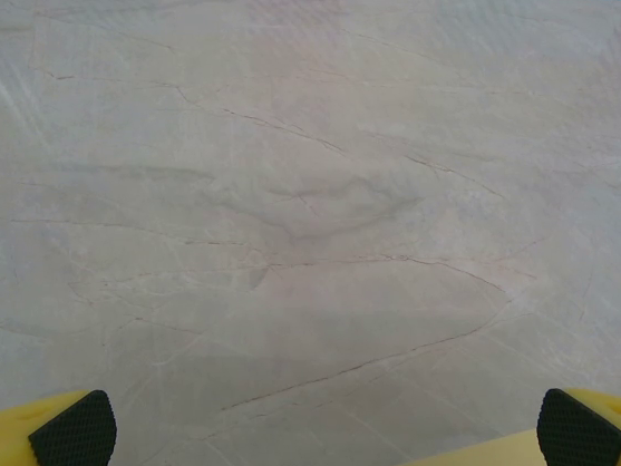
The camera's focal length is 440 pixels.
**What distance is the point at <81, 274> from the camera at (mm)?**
roughly 172 millimeters

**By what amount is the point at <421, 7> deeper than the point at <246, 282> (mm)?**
roughly 156 millimeters

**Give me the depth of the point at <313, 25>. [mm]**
roughly 304 millimeters

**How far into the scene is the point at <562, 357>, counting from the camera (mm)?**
roughly 158 millimeters

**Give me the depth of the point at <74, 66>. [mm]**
roughly 260 millimeters

